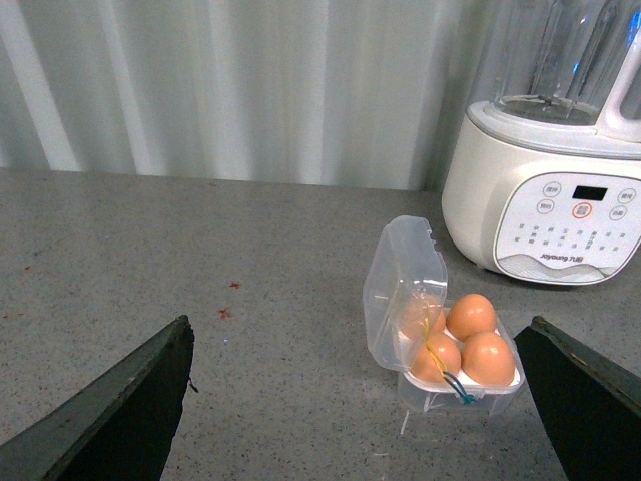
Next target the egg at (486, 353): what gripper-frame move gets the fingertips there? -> Right: 4.8 in; down: 6.2 in; forward: 5.9 in.
